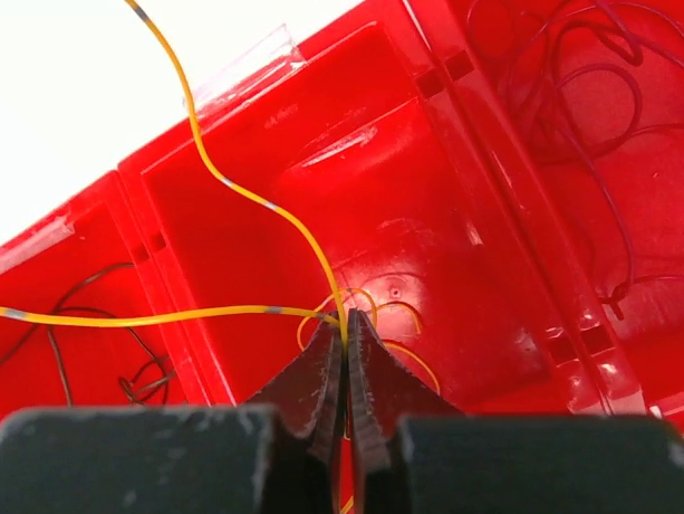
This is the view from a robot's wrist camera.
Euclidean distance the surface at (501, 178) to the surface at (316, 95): 7.8 cm.
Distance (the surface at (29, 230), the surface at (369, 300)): 15.1 cm.
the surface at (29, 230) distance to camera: 19.8 cm.
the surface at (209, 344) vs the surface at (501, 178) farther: The surface at (209, 344).
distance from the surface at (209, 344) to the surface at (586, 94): 18.5 cm.
